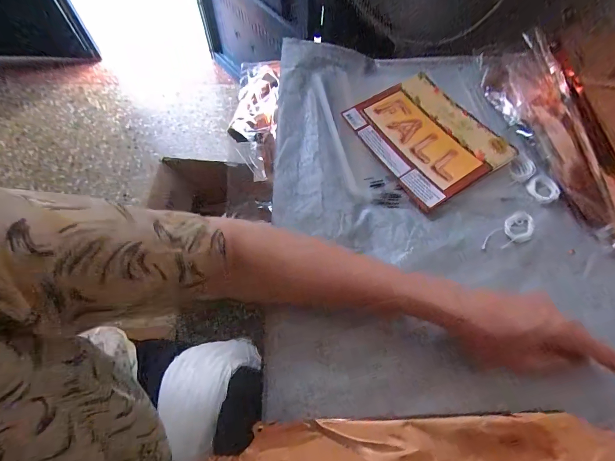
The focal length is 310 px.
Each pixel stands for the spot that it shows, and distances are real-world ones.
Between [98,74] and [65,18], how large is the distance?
26.4 centimetres

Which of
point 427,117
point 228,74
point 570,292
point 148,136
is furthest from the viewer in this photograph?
point 228,74

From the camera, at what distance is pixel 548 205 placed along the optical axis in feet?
1.30

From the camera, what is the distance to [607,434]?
11.34 inches

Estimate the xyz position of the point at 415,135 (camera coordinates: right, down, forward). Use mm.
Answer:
(158, -139, 446)

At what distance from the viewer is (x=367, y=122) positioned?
0.45 metres

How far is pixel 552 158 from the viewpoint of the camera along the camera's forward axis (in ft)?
1.37

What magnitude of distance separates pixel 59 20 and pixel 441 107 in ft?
6.42

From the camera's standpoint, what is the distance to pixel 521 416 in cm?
29.7

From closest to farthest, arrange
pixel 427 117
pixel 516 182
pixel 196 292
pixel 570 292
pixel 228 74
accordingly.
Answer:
pixel 196 292 → pixel 570 292 → pixel 516 182 → pixel 427 117 → pixel 228 74

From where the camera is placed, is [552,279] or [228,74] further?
[228,74]

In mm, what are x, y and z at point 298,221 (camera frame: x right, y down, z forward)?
(-12, -12, 392)

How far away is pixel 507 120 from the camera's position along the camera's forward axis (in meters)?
0.46

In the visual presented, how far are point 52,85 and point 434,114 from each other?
2.02 metres

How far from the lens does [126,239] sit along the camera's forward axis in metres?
0.22

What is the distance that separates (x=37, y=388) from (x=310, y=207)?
0.30 metres

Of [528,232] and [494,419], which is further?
[528,232]

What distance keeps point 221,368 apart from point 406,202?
0.33 m

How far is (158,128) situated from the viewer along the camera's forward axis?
144.5 centimetres

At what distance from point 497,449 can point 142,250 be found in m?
0.36

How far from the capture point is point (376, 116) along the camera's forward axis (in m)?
0.45

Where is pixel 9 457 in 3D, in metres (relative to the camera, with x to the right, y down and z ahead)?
(-0.170, 0.130, 0.175)

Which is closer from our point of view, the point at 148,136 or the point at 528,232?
the point at 528,232
